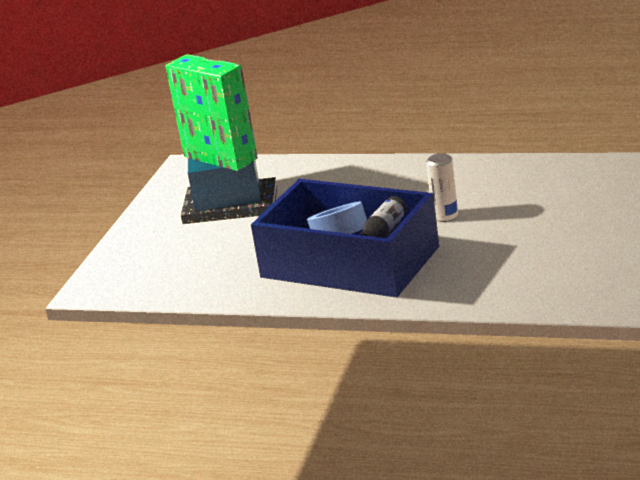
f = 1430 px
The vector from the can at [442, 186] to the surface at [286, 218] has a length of 32 cm.
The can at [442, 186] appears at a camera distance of 287 cm.
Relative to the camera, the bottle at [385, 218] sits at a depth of 272 cm.
